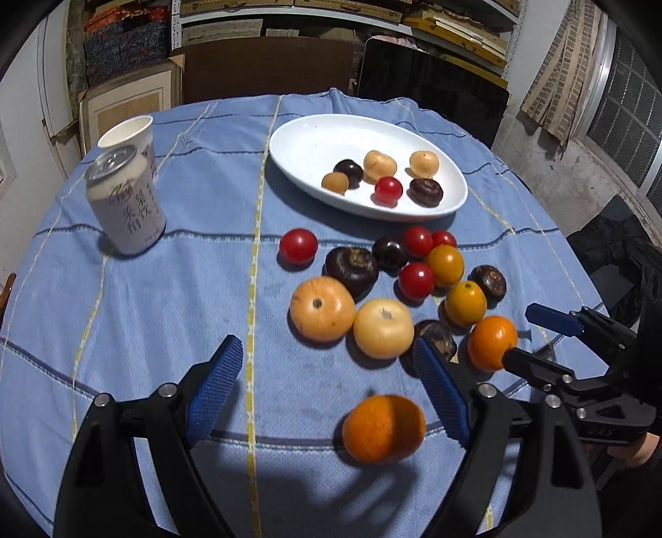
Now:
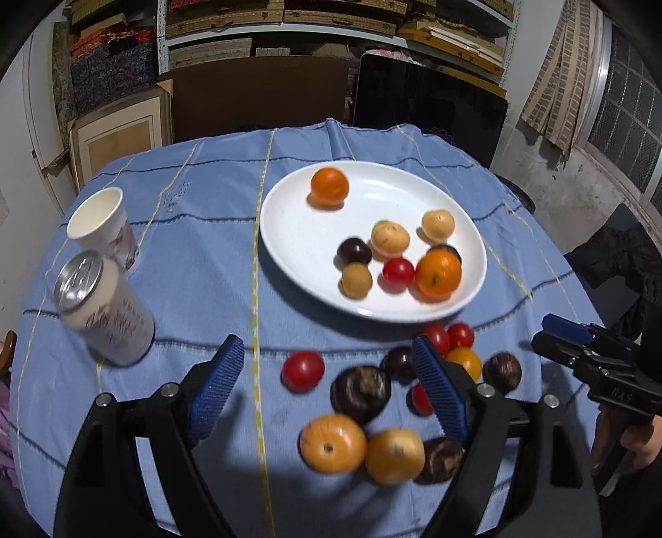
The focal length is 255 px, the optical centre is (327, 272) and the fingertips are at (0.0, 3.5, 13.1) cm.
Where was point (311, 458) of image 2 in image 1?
[299, 317]
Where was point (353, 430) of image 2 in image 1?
[341, 290]
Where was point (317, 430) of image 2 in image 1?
[308, 286]
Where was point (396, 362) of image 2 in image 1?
[383, 247]
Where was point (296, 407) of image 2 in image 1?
[290, 283]
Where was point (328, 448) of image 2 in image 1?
[317, 304]
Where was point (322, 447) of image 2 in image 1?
[311, 302]
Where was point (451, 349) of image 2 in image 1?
[434, 246]
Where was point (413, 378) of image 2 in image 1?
[400, 266]
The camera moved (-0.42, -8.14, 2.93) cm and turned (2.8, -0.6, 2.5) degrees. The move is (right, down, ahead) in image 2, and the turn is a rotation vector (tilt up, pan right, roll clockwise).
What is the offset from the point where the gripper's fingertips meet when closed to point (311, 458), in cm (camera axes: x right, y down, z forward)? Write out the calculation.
Match in image 1: (299, 317)
Lens distortion: too large to triangulate
Depth by eye ≈ 13.0 cm
Right of the camera ≈ -1.0 cm
Down from the camera ≈ 11.8 cm
From the fingertips = (right, down, depth) - fingertips = (-1.0, 11.8, 13.0) - (0.0, 3.5, 13.1) = (-1.0, 8.3, -0.1) cm
Between the fingers? no
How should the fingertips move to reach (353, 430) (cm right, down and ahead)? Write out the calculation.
Match in image 1: (341, 290)
Lens distortion: too large to triangulate
Depth by eye ≈ 13.9 cm
Right of the camera ≈ 1.7 cm
Down from the camera ≈ 10.0 cm
From the fingertips = (right, down, depth) - fingertips = (1.7, 10.0, 13.9) - (0.0, 3.5, 13.1) = (1.7, 6.5, 0.8) cm
Between the fingers? no
